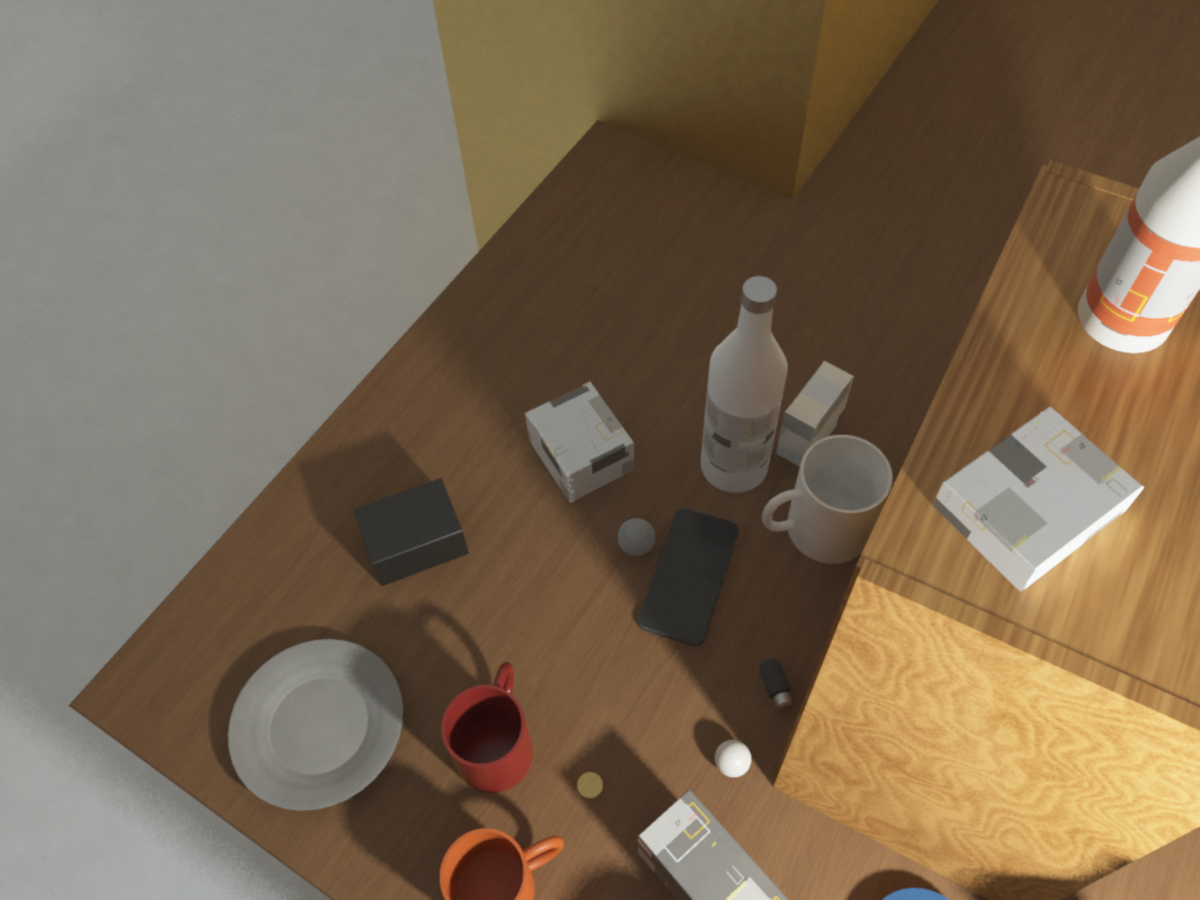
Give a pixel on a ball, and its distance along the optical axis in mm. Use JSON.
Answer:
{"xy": [732, 758], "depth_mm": 1016}

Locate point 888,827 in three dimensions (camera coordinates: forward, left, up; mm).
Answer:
(958, -255, -333)

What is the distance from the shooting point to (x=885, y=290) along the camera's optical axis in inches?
53.17

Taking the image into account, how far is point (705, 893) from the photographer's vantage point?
3.005ft

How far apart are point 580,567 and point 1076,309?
591mm

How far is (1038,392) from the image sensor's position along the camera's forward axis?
701 millimetres

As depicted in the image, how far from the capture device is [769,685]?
1067 mm

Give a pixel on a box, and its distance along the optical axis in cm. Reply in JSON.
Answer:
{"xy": [1035, 497], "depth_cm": 62.7}

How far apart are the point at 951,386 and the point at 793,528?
46.5cm

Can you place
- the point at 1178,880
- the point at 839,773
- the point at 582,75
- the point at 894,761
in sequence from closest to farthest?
1. the point at 894,761
2. the point at 839,773
3. the point at 1178,880
4. the point at 582,75

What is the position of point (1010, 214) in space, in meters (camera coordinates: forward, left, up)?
(1.411, -0.534, 0.306)

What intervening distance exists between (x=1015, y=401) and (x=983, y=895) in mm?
518

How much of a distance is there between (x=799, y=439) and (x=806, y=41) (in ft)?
1.50

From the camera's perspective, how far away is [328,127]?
254.2 centimetres

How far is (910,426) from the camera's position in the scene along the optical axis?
48.96 inches

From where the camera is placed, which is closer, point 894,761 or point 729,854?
point 894,761

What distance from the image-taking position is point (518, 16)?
1.46 meters

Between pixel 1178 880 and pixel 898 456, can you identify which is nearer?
pixel 1178 880

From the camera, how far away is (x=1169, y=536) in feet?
2.11
